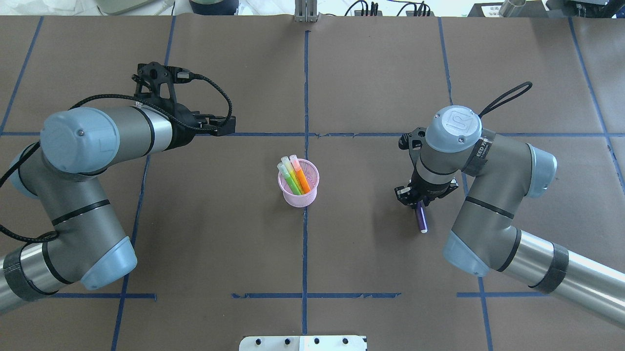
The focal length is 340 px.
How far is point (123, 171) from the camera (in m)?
0.856
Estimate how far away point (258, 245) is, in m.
0.793
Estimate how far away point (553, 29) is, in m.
1.029
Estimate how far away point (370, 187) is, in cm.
84.7
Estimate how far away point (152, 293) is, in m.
0.756
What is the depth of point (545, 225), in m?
0.819
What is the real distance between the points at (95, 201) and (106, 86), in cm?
60.7
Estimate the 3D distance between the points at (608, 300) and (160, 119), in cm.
68.3
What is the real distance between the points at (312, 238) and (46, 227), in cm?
62.6
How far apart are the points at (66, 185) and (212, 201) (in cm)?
38.6
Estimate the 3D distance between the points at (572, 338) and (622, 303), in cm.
34.7
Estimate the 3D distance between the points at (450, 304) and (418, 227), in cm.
18.0
